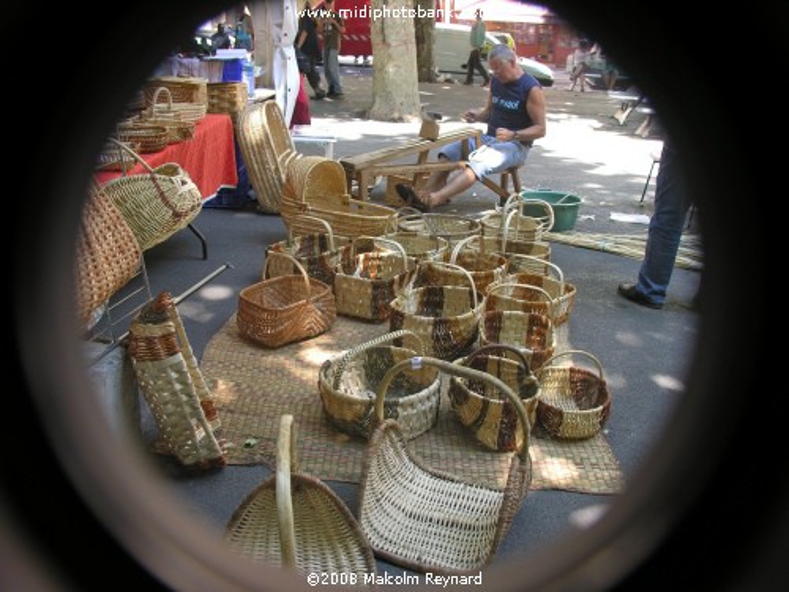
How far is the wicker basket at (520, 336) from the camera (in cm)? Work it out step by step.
Endpoints: (480, 339), (554, 339)
True size ≈ 37.2 cm
Size in the image = 554 − 480 = 74 px
Focal length ≈ 690 px
Distance from the camera = focal length × true size / size in the image = 690 × 37.2 / 74 = 346.9 cm
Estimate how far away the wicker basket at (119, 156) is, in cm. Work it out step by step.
Endpoints: (97, 163), (136, 163)
True size ≈ 20.9 cm
Size in the image = 136 − 97 = 39 px
Distance from the camera = focal length × true size / size in the image = 690 × 20.9 / 39 = 369.8 cm
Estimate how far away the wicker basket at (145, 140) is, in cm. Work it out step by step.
Endpoints: (117, 137), (168, 137)
True size ≈ 30.5 cm
Size in the image = 168 − 117 = 51 px
Distance from the camera = focal length × true size / size in the image = 690 × 30.5 / 51 = 412.6 cm
